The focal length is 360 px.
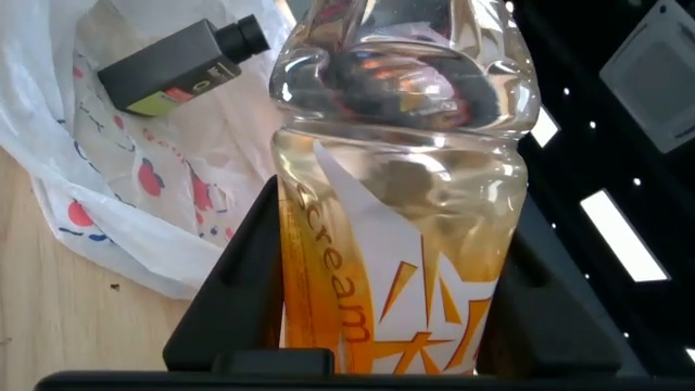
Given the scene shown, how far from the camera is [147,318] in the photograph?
22.7 cm

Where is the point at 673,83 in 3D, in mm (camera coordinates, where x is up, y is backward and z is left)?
(741, -2370, -2174)

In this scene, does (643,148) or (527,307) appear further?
(643,148)

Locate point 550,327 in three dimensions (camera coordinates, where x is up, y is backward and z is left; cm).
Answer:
(-2.7, -7.2, -4.1)

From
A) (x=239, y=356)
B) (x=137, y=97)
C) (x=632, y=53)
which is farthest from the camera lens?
(x=632, y=53)

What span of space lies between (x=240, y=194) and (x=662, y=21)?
3045mm

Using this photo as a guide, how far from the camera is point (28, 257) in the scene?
0.565ft

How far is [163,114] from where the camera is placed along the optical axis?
0.363 metres

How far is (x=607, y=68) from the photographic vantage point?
2.734 metres

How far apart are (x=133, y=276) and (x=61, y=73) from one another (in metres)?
0.152

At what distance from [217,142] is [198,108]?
51mm

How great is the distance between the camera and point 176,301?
26.1 cm

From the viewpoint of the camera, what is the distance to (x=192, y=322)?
70mm

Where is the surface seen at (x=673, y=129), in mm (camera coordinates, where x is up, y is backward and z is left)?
(449, -2472, -2269)

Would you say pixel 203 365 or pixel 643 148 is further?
pixel 643 148

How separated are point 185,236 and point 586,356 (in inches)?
7.81

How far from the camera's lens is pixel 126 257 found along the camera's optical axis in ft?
0.684

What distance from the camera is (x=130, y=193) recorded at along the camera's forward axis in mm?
269

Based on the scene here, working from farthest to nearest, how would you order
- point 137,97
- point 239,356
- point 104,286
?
point 137,97 → point 104,286 → point 239,356

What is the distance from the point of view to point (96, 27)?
0.296 meters

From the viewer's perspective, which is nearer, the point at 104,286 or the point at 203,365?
the point at 203,365

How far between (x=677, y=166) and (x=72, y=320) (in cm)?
345.4
